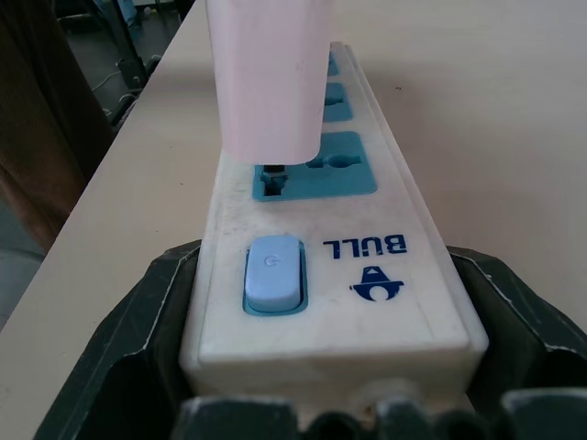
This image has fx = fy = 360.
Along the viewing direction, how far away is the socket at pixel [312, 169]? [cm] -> approx. 9.5 cm
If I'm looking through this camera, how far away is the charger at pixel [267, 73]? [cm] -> approx. 6.5 cm
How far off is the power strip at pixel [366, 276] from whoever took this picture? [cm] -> approx. 7.1 cm
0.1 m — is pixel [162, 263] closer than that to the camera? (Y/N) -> Y
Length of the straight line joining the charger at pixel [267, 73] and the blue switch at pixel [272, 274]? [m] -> approx. 0.037 m
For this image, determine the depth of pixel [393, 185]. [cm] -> approx. 9.0 cm
